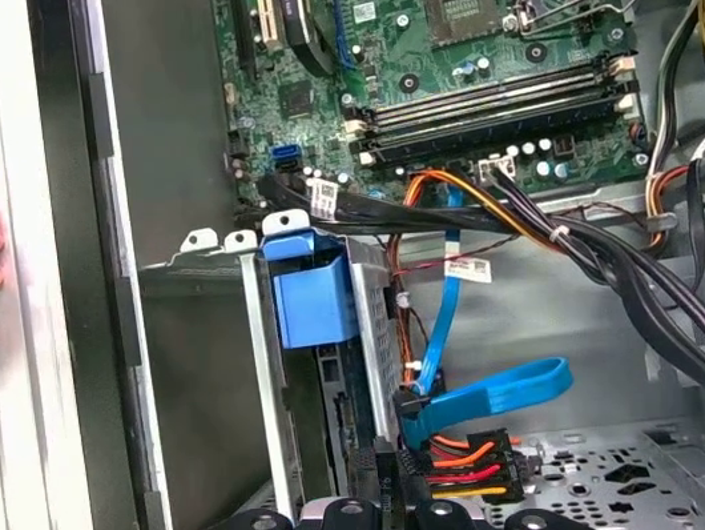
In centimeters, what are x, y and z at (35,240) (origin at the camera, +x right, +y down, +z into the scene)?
(-24.4, -1.9, 40.3)

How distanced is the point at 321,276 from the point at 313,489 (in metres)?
0.08

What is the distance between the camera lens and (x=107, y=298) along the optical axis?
18.4 cm

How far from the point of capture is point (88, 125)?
0.623 ft

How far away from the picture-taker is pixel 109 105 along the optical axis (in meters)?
0.19

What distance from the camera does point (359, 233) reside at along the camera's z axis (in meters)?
0.27

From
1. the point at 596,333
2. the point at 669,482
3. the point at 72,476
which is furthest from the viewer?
the point at 72,476

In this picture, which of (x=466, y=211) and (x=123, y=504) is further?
(x=466, y=211)

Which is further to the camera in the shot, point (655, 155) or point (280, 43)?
point (280, 43)

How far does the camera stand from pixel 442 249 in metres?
0.32

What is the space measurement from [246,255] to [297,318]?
31mm

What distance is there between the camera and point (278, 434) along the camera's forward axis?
0.619 feet

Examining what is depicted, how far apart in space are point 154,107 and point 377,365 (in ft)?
0.54

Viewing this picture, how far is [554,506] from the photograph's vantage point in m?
0.24

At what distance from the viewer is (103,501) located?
18.1 cm

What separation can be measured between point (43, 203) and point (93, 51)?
0.25 metres

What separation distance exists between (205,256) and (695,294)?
0.642ft

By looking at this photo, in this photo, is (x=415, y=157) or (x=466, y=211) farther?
(x=415, y=157)

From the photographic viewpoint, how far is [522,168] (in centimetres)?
30.5

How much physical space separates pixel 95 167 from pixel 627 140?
0.886ft

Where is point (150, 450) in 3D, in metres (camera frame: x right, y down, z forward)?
(-0.071, 0.066, 0.185)

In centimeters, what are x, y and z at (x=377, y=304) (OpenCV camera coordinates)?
(1.0, 1.6, 22.0)

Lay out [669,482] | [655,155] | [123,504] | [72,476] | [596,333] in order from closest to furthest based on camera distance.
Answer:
[123,504], [669,482], [655,155], [596,333], [72,476]
